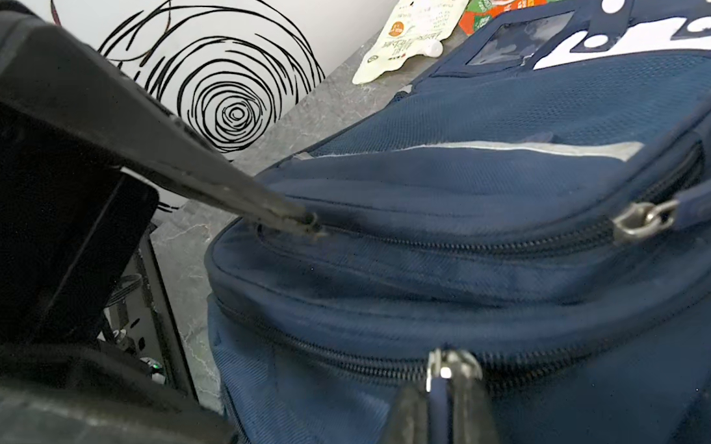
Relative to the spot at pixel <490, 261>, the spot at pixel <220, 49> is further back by 52.0 cm.
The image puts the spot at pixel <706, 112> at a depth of 12.6 cm.
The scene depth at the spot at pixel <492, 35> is 33.8 cm.
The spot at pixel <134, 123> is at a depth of 11.3 cm.
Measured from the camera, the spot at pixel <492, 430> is 7.7 cm away.
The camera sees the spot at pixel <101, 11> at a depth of 56.5 cm.
